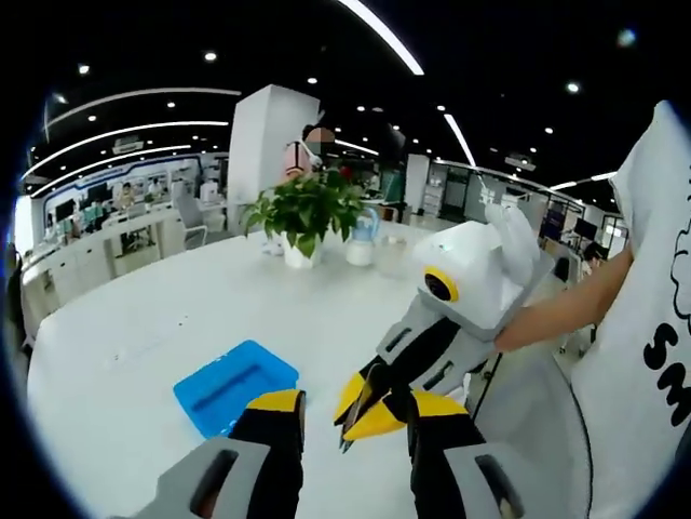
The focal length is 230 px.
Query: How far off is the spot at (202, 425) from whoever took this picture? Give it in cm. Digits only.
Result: 19.7
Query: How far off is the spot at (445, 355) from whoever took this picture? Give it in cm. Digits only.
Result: 15.1
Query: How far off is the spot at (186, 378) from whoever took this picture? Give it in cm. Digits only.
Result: 24.2
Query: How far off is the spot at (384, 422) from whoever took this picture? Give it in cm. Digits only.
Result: 14.3
